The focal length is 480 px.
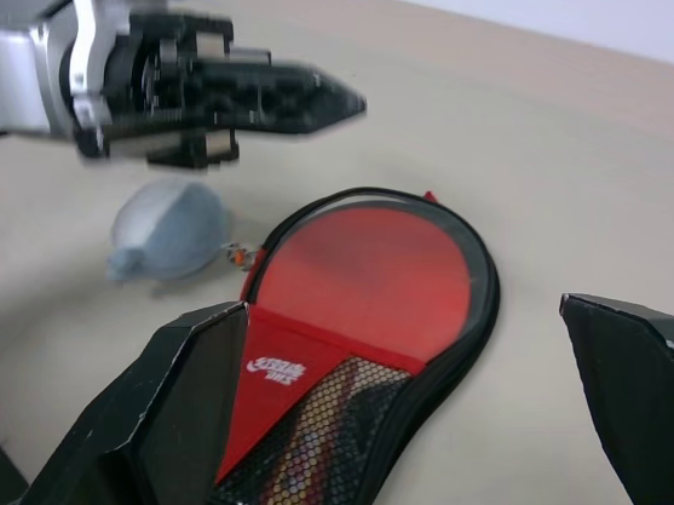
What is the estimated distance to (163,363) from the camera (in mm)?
70

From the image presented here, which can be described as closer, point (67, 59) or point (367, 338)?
point (67, 59)

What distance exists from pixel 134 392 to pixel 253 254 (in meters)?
0.302

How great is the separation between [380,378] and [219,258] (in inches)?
6.15

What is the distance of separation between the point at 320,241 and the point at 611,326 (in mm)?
296

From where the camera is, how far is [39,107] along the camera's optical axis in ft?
0.773

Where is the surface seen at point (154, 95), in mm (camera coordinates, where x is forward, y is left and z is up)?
(206, 77, 67)

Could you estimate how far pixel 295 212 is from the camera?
0.392m

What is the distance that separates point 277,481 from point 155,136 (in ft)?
0.581

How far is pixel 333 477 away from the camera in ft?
0.805

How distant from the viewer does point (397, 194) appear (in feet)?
1.303

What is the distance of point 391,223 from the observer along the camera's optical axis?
0.381 m

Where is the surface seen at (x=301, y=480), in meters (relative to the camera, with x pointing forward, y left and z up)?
(0.244, 0.018, -0.117)

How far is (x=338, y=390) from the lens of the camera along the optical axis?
0.277 meters

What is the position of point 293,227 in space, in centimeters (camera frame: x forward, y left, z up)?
(38.3, 3.4, 2.0)

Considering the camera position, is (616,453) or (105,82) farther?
(105,82)

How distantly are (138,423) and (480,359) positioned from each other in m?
0.267

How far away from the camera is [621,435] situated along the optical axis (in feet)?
0.260

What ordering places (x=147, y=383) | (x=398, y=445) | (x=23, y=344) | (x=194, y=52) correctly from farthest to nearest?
(x=23, y=344), (x=398, y=445), (x=194, y=52), (x=147, y=383)

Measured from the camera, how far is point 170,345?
7.4 cm

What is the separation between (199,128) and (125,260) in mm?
144

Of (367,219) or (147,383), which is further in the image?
(367,219)

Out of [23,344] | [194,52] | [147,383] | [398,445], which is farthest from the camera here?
[23,344]
